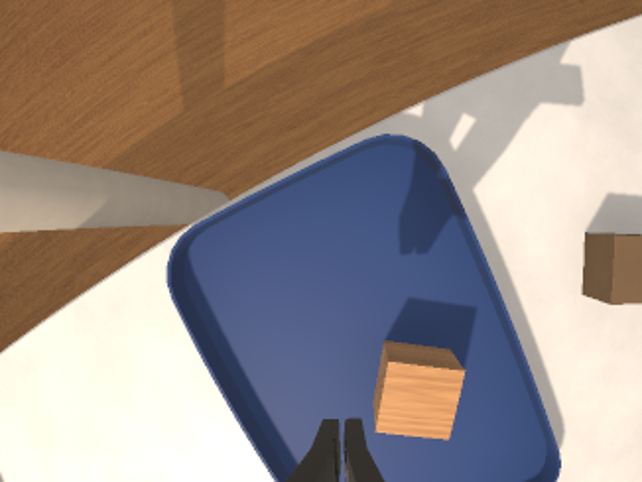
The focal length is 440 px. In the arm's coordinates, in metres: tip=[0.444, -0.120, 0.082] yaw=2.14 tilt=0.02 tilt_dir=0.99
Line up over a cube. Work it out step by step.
Cube: at (416, 390)
Going straight down, the gripper lands at: (349, 357)
Gap right in the picture ~ 0.036 m
Gap up in the picture ~ -0.007 m
Picture right, in the arm's axes = (cos(yaw), sin(yaw)) = (cos(2.14), sin(2.14)) = (-0.539, 0.842)
Picture up, in the arm's axes = (-sin(yaw), cos(yaw)) = (-0.842, -0.539)
Move = gap right * picture right + gap up * picture up = 0.036 * (-0.539, 0.842) + (-0.007) * (-0.842, -0.539) = (-0.014, 0.034) m
New position = tip + move = (0.444, -0.120) + (-0.014, 0.034) = (0.430, -0.086) m
Length of the move = sqrt((-0.014)**2 + 0.034**2) = 0.037 m
Lined up already (within 0.02 m)? 0.037 >= 0.02, so no
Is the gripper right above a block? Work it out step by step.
Block: at (637, 268)
Going straight down, the gripper lands at: (349, 357)
Gap right in the picture ~ 0.174 m
Gap up in the picture ~ 0.055 m
Picture right, in the arm's axes = (cos(yaw), sin(yaw)) = (cos(2.14), sin(2.14)) = (-0.539, 0.842)
Picture up, in the arm's axes = (-sin(yaw), cos(yaw)) = (-0.842, -0.539)
Move = gap right * picture right + gap up * picture up = 0.174 * (-0.539, 0.842) + 0.055 * (-0.842, -0.539) = (-0.140, 0.117) m
New position = tip + move = (0.444, -0.120) + (-0.140, 0.117) = (0.304, -0.003) m
Length of the move = sqrt((-0.140)**2 + 0.117**2) = 0.182 m
Lined up (within 0.02 m)? 0.182 >= 0.02, so no
